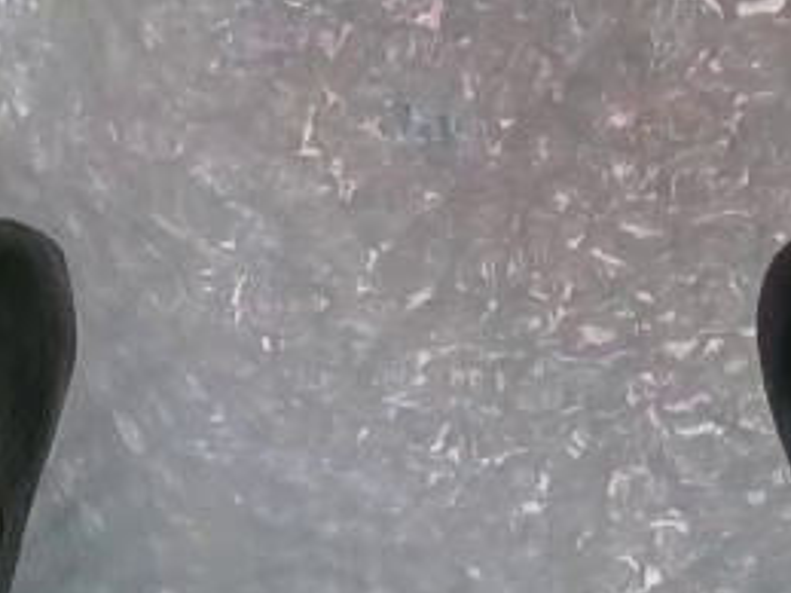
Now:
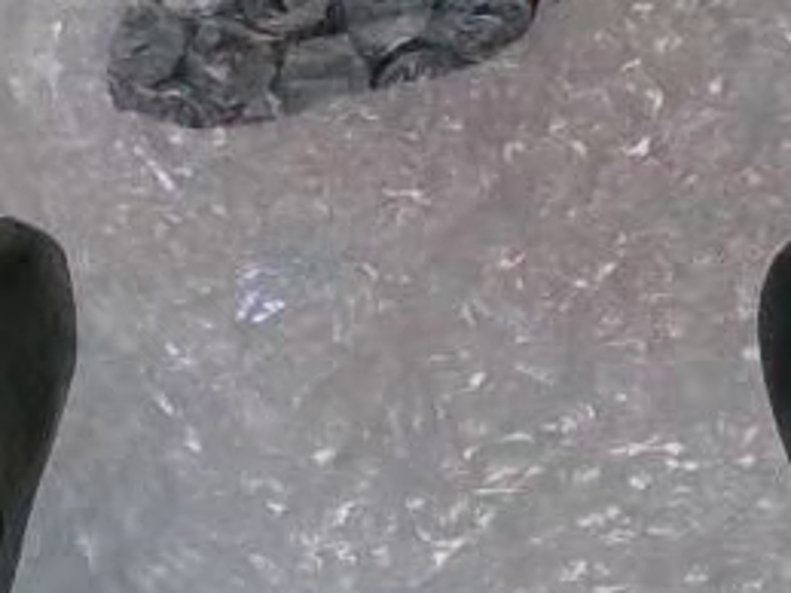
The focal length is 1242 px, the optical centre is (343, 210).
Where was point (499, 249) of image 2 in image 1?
[613, 103]
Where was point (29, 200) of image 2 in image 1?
[130, 32]
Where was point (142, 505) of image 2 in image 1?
[221, 361]
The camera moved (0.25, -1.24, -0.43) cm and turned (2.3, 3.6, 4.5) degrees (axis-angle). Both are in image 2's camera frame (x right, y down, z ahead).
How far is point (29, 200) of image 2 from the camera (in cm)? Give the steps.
In image 1: (130, 32)
Lens distortion: small
Corrected for the turn = (130, 32) rotated by (-2.3, -3.6, -4.5) degrees = (38, 101)
Shift in y = 101 - 200 = -99 px
Pixels from centre = 101 - 210 = -109 px
Depth = (focal length · move down - pixels from centre · move ahead) / shift = (1242 · (-1.24) - (-109) · (-0.43)) / (-99) = (-1540.08 - 46.87) / (-99) = -1586.95 / (-99) = 16.0 cm
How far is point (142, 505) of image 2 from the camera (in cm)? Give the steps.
In image 1: (221, 361)
Lens distortion: small
Corrected for the turn = (221, 361) rotated by (-2.3, -3.6, -4.5) degrees = (155, 426)
Shift in y = 426 - 505 = -79 px
Pixels from centre = 426 - 210 = 216 px
Depth = (focal length · move down - pixels from centre · move ahead) / shift = (1242 · (-1.24) - 216 · (-0.43)) / (-79) = (-1540.08 - (-92.88)) / (-79) = -1447.2 / (-79) = 18.3 cm
